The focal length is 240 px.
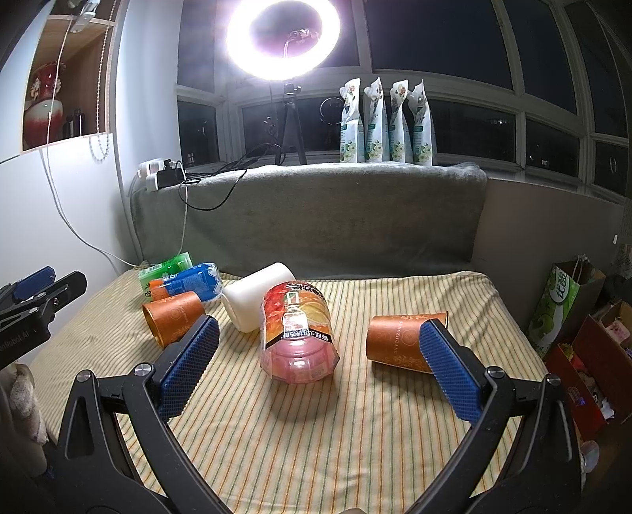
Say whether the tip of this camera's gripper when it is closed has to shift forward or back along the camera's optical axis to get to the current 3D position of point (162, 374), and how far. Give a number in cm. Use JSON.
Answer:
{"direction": "back", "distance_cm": 6.8}

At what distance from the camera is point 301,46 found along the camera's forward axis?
0.420 metres

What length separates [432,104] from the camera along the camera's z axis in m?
0.960

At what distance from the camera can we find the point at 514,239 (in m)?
0.406

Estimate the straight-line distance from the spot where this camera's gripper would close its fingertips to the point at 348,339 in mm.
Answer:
193

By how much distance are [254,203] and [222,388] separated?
0.346 metres

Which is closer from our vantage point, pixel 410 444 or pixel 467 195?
pixel 410 444

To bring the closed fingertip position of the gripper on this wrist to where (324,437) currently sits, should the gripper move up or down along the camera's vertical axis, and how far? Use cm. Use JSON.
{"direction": "down", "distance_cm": 13.5}

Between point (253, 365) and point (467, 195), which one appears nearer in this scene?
point (253, 365)

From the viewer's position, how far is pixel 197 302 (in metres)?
0.321

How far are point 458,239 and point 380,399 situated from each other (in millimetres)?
361

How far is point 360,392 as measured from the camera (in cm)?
22.2

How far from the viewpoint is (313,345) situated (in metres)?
0.213

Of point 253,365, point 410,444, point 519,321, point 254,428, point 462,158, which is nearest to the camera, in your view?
point 410,444

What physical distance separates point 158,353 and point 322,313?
0.822 ft

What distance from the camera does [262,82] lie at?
1011 millimetres

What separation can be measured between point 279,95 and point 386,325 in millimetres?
1199

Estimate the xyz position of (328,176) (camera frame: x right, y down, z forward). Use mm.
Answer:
(20, -133, 430)

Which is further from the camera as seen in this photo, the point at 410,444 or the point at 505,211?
the point at 505,211

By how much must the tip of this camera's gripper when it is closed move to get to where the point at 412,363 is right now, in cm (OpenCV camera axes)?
(9.4, 7.8, 8.5)

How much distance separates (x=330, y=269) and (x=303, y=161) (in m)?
0.245

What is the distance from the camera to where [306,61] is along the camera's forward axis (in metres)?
0.427

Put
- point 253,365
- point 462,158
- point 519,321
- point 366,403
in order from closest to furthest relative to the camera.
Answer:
point 366,403 → point 253,365 → point 519,321 → point 462,158

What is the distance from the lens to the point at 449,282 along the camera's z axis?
373 mm

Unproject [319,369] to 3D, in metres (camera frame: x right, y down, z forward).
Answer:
(0.001, 0.123, 0.230)

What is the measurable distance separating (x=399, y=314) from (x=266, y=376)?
204mm

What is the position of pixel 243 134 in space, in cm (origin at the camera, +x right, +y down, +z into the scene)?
(-40.4, -62.9, 117.4)
